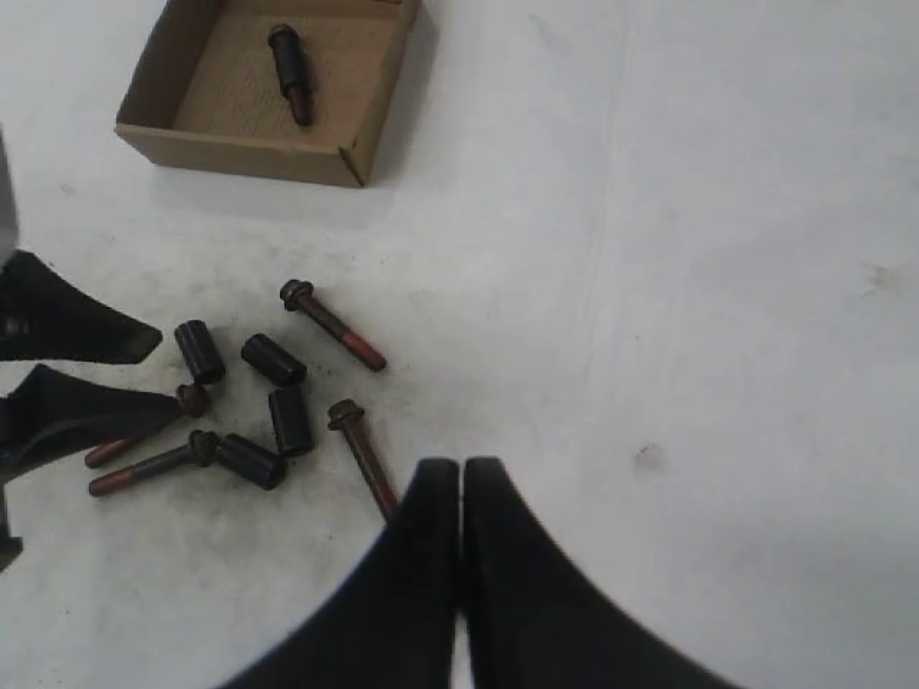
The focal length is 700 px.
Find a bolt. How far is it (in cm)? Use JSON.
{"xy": [297, 297], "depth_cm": 39.8}
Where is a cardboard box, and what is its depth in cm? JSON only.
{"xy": [206, 106], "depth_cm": 47.6}
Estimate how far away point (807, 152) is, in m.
0.391
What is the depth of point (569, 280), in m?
0.387
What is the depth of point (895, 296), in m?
0.353
